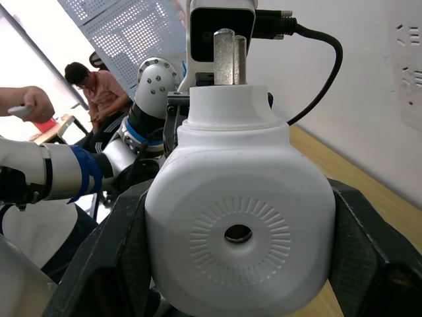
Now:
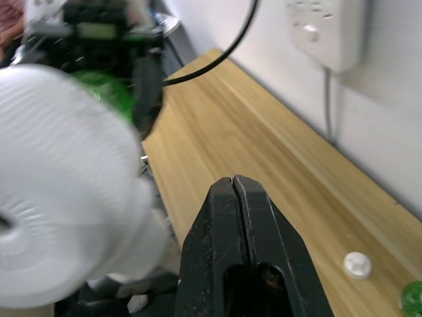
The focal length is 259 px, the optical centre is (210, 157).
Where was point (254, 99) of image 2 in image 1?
[329, 168]
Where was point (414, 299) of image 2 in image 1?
out of view
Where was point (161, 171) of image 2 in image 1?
hidden
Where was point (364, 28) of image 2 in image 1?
out of view
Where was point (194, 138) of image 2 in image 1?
hidden
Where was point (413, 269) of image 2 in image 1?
out of view
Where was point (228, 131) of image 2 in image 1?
hidden
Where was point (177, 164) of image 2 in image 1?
hidden
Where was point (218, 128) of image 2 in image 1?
hidden
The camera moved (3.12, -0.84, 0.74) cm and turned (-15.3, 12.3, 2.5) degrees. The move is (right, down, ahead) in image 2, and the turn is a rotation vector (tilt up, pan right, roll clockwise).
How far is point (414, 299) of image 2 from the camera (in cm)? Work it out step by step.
In image 1: out of view, so can't triangulate
Estimated depth ≈ 25.7 cm
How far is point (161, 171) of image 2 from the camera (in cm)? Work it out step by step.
In image 1: hidden, so can't triangulate
Estimated depth ≈ 52.3 cm
